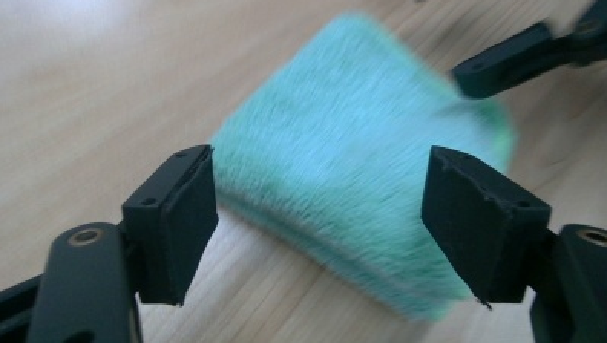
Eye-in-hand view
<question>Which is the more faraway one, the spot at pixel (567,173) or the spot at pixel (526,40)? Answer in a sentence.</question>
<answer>The farther one is the spot at pixel (567,173).</answer>
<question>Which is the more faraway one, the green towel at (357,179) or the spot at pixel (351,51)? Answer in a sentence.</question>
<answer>The farther one is the spot at pixel (351,51).</answer>
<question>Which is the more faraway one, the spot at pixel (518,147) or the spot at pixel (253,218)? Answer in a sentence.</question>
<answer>The farther one is the spot at pixel (518,147).</answer>
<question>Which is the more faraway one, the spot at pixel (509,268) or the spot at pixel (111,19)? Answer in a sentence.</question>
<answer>The farther one is the spot at pixel (111,19).</answer>
